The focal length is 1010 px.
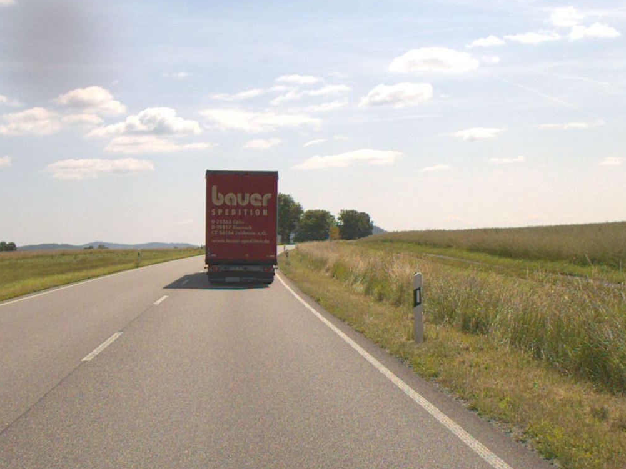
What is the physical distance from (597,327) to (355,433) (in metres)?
4.61

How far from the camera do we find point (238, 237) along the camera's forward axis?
3496 centimetres

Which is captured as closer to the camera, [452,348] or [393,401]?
[393,401]

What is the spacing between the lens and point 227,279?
3496 cm

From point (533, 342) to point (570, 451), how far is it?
272 inches

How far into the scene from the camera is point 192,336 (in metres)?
16.4

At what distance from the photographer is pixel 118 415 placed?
346 inches

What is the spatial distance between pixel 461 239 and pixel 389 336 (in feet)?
160

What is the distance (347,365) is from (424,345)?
7.32 feet

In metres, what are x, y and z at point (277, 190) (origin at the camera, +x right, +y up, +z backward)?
(-1.22, 1.46, -34.77)

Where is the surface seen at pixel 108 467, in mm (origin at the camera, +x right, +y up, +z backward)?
(-1388, -1512, -6775)

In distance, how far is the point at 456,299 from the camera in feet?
65.6

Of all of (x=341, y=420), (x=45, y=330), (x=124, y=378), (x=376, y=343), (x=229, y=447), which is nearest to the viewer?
(x=229, y=447)

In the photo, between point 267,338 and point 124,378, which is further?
point 267,338

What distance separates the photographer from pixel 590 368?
11.9 meters

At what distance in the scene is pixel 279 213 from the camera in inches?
1365

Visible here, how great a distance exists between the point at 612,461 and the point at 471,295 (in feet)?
38.8

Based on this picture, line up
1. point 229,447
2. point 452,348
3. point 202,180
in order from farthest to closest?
1. point 202,180
2. point 452,348
3. point 229,447

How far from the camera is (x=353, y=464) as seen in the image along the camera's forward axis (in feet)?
23.4

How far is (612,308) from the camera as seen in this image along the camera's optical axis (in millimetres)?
11786

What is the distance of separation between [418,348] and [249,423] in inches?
240

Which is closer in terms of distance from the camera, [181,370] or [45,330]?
[181,370]

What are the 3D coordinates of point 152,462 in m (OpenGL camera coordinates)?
(-1.12, -1.52, -6.99)
